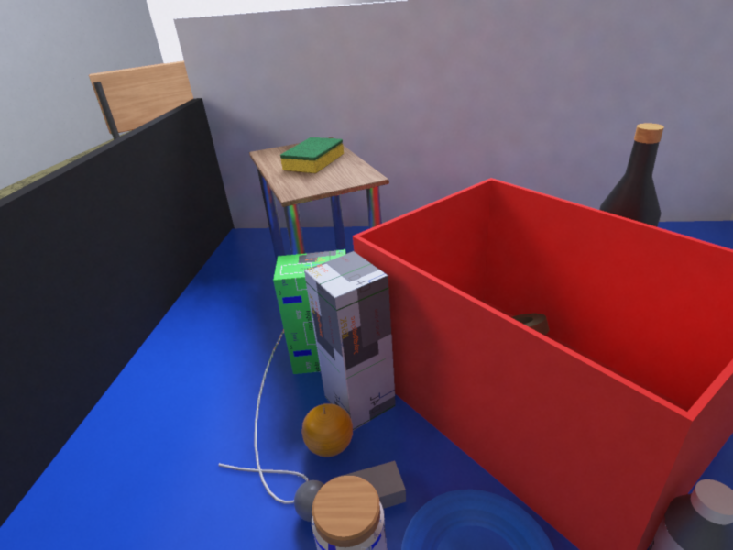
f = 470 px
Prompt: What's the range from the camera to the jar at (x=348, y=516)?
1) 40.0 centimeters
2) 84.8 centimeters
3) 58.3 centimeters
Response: 1

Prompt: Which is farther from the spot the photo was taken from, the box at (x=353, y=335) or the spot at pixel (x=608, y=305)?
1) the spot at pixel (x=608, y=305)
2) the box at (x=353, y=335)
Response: 1

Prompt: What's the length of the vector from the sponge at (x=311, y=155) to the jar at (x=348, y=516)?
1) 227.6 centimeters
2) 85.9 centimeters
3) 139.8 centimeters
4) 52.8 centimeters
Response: 4

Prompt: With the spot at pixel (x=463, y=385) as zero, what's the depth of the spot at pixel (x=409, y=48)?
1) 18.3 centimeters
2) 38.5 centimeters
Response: 2

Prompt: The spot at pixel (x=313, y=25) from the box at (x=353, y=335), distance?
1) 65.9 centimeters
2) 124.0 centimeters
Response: 1

